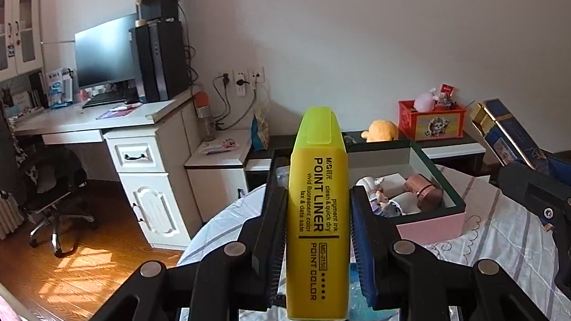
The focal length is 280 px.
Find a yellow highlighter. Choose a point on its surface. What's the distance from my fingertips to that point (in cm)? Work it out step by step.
Where the fingertips would meet: pixel (315, 195), depth ~ 13.1 cm
Yellow highlighter: pixel (318, 214), depth ~ 10.1 cm
Forward = object depth - fingertip depth = 10.1 - 13.1 = -3.0 cm
Right of the fingertips ~ 0.1 cm
Down from the fingertips ~ -0.1 cm
Distance = sqrt(forward**2 + right**2 + down**2) = sqrt((-3.0)**2 + 0.1**2 + (-0.1)**2) = 3.0 cm
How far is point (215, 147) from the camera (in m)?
1.288
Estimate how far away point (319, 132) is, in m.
0.126
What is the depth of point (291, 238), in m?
0.098
